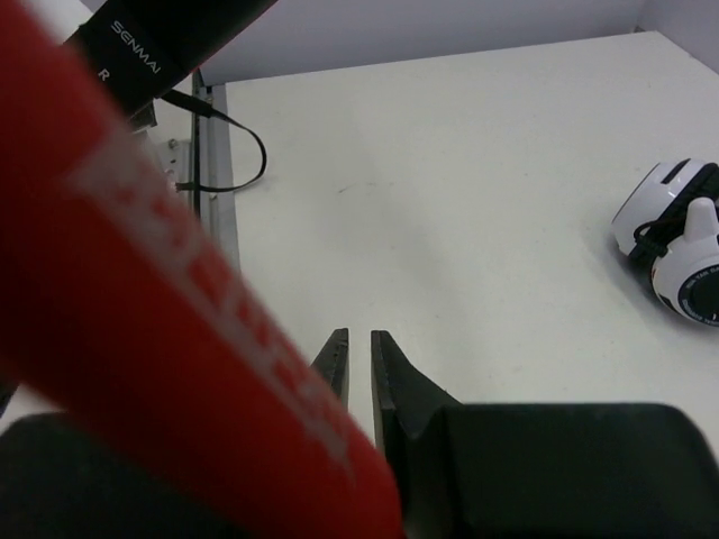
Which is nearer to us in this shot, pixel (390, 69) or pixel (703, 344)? pixel (703, 344)
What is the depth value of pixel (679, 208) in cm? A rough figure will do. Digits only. 34
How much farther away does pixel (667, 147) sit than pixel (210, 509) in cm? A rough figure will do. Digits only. 48
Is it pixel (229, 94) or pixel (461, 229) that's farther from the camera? pixel (229, 94)
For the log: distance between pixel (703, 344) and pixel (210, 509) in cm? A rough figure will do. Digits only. 44
